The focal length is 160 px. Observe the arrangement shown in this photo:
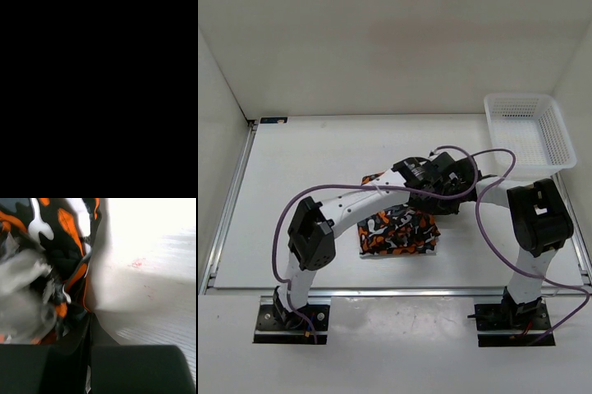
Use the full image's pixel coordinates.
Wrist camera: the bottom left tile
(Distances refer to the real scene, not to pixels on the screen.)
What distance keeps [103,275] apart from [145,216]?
0.153ft

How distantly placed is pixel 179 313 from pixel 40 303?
88mm

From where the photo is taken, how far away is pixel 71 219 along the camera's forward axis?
0.291ft

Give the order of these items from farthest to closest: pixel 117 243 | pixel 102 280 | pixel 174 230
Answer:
1. pixel 102 280
2. pixel 117 243
3. pixel 174 230

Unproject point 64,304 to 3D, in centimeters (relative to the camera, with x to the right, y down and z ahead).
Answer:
(-2.2, 0.5, 10.8)

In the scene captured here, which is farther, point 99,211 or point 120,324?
point 120,324

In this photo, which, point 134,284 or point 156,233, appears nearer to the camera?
point 156,233

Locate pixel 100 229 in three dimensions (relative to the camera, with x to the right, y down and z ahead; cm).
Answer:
(0.1, -3.7, 9.0)

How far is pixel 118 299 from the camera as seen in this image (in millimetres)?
112

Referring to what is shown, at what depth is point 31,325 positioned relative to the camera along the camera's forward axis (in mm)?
107

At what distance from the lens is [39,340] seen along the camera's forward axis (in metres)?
0.112

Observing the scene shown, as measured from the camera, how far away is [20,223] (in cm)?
10.3

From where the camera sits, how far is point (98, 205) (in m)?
0.081

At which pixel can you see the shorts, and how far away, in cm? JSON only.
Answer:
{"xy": [61, 251], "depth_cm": 10.3}

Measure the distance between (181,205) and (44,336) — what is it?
0.107 meters

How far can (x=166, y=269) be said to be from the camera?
7.9 cm

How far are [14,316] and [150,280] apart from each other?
8.7 centimetres

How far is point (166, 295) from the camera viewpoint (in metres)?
0.088
